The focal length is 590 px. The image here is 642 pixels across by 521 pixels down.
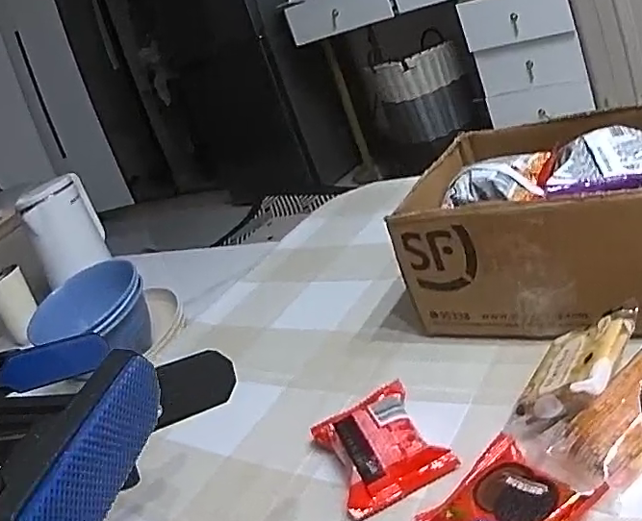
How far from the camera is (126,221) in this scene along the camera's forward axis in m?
3.036

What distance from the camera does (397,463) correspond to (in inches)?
12.01

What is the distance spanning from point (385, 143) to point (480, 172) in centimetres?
174.6

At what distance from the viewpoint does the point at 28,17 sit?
2.801 metres

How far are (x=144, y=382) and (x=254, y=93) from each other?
7.133 feet

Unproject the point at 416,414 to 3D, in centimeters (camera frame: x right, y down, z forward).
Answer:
(5.8, 9.8, 36.2)

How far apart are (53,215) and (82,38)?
6.784 feet

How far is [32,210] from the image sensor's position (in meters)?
0.999

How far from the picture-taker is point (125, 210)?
319.5 cm

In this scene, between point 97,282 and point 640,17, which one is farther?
point 640,17

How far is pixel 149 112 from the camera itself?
2.665m

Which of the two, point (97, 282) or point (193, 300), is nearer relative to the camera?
point (97, 282)

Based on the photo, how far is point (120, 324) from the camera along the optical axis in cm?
67.5

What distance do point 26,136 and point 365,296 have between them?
3.325 meters

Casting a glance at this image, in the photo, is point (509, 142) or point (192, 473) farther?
point (509, 142)

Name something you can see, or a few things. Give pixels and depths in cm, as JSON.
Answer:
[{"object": "red cookie packet", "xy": [508, 509], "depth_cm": 24.2}, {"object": "open cardboard SF box", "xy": [552, 255], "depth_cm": 33.2}]

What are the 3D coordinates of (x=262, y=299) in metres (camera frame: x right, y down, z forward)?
(-0.060, 0.040, 0.599)

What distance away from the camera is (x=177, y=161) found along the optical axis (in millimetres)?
2748
